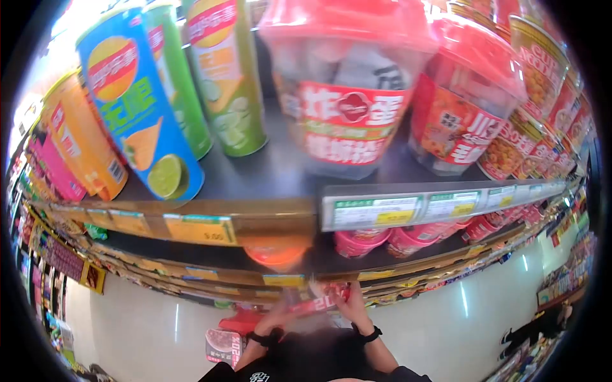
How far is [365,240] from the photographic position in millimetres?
313

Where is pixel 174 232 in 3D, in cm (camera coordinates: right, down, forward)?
(-15.3, 5.5, 19.1)

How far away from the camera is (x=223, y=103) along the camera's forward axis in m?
0.17

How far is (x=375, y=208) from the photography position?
0.16 metres

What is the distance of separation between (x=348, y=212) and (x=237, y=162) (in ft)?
0.50

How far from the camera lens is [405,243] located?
33.0 cm

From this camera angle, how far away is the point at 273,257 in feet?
0.94

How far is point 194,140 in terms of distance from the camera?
211mm

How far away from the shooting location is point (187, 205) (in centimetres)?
19.1

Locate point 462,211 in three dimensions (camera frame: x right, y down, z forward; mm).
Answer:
(188, 29, 174)

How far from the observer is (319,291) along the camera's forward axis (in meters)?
0.46

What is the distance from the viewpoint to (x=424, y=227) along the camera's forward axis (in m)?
0.27

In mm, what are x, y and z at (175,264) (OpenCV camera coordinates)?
(-320, 195, 382)
